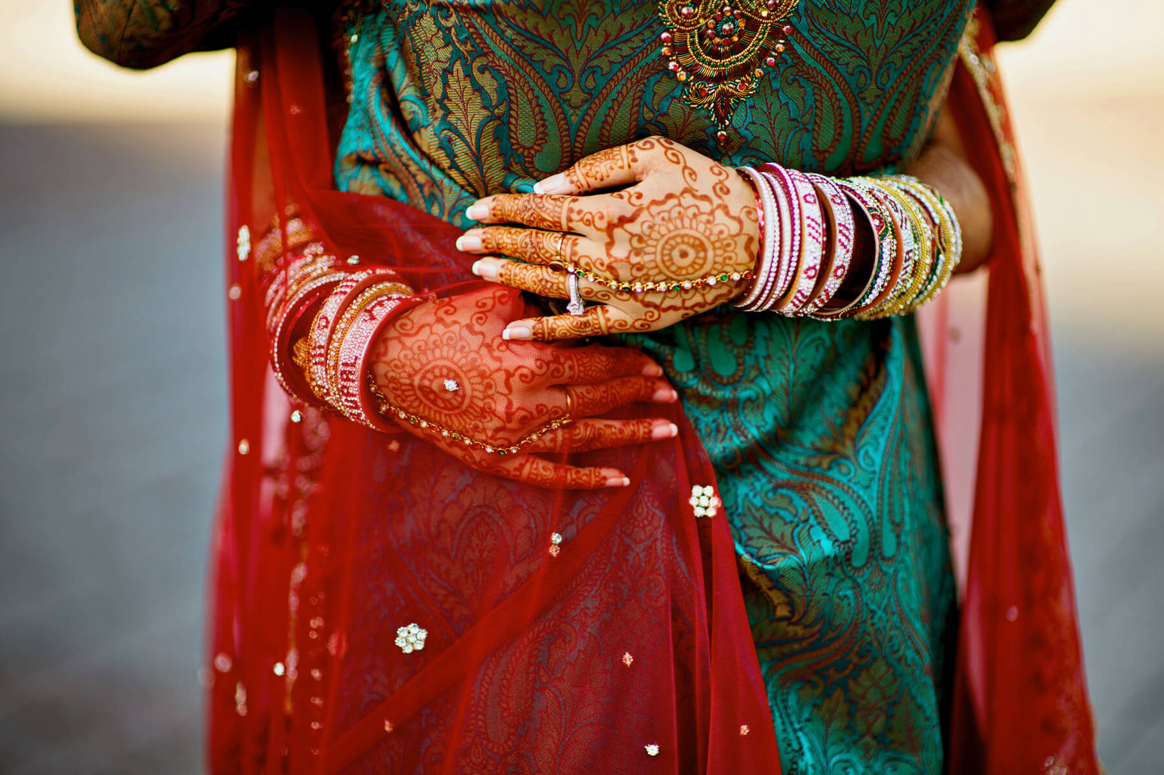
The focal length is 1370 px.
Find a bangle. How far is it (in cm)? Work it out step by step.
Location: (806, 244)
Edge pixels: (795, 312), (803, 173)
Span in pixels = sqrt((803 - 795)**2 + (312 - 173)**2) = 139 px
Actual span ~ 7.2 cm
Depth = focal length * actual span / span in pixels = 1370 * 7.2 / 139 = 71.0 cm
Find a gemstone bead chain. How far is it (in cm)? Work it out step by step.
Location: (652, 286)
Edge pixels: (549, 266), (752, 277)
Span in pixels = sqrt((752 - 549)**2 + (277 - 266)**2) = 203 px
Actual span ~ 10.4 cm
Depth = focal length * actual span / span in pixels = 1370 * 10.4 / 203 = 70.2 cm
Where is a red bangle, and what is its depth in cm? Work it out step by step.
Location: (836, 241)
Edge pixels: (826, 303), (836, 184)
Span in pixels = sqrt((836 - 826)**2 + (303 - 184)**2) = 119 px
Actual span ~ 6.3 cm
Depth = focal length * actual span / span in pixels = 1370 * 6.3 / 119 = 72.5 cm
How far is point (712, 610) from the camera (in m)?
0.743
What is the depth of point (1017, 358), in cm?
90.8
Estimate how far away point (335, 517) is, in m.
0.787
